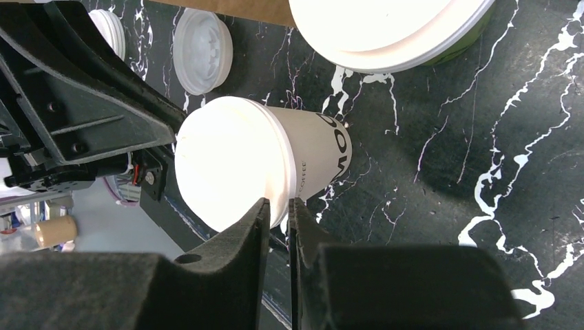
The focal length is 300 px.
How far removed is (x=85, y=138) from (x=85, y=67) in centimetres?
4.8

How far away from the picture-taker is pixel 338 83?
25.2 centimetres

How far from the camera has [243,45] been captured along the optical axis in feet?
1.006

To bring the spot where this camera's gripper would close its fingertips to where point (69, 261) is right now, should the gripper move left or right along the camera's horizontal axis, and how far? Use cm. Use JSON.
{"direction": "left", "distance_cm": 1.6}

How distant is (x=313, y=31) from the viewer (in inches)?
5.09

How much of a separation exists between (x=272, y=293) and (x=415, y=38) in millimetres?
316

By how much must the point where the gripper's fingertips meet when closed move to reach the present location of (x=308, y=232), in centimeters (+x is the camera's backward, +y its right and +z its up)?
(5.4, 1.3, -0.3)

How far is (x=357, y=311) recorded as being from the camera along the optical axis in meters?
0.029

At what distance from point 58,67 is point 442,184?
266 millimetres

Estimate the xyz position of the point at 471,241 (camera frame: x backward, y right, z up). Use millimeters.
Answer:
(-211, 128, -53)

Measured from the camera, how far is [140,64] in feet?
1.410

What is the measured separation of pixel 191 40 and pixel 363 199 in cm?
26.2

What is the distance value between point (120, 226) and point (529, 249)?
0.616m

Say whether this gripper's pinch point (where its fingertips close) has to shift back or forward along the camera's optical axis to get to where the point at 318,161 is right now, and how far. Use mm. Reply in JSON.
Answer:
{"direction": "forward", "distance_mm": 46}

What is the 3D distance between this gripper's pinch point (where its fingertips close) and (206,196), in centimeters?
5.8

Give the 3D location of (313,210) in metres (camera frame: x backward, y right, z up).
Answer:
(-0.289, 0.020, -0.041)

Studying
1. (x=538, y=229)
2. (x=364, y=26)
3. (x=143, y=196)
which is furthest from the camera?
(x=143, y=196)

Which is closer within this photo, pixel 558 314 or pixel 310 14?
pixel 310 14

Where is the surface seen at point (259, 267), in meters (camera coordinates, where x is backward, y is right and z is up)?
(-0.121, -0.013, -0.041)

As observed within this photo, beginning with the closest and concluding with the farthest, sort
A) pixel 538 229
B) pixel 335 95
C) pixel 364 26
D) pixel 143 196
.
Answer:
pixel 364 26, pixel 538 229, pixel 335 95, pixel 143 196

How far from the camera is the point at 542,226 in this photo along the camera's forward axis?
0.609 feet

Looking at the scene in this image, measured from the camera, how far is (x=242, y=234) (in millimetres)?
95

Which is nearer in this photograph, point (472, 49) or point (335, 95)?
point (472, 49)

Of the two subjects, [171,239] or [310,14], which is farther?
[171,239]

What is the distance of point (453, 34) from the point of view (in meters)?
0.105

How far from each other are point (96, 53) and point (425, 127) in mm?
236

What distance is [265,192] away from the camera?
159 mm
